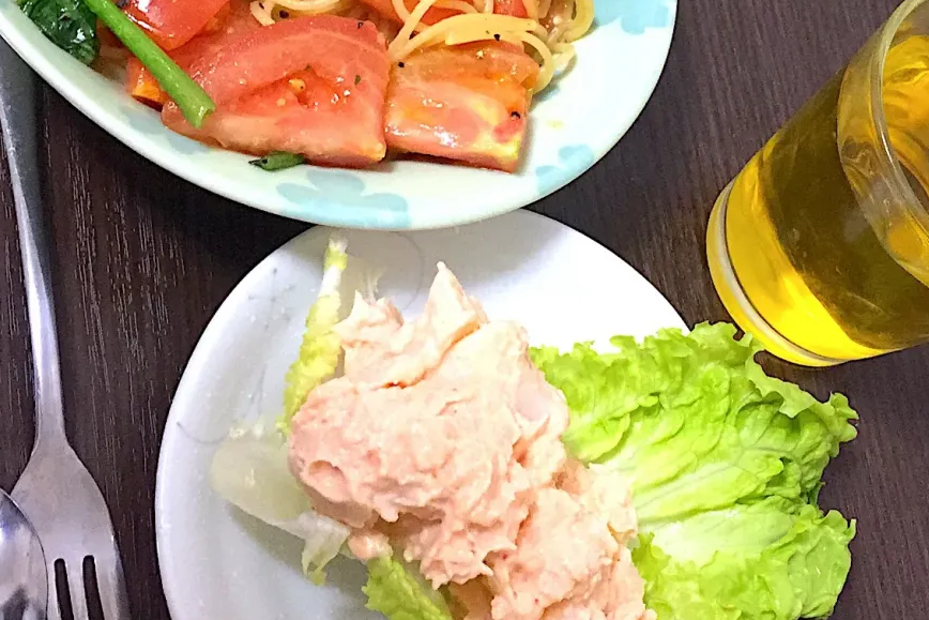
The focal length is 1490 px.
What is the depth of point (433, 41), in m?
0.403
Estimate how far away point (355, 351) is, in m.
0.358
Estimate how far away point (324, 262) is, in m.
0.373
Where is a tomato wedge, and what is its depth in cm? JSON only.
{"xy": [291, 88], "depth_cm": 37.6}
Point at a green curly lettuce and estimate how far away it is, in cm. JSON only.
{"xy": [716, 467], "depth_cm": 37.9}
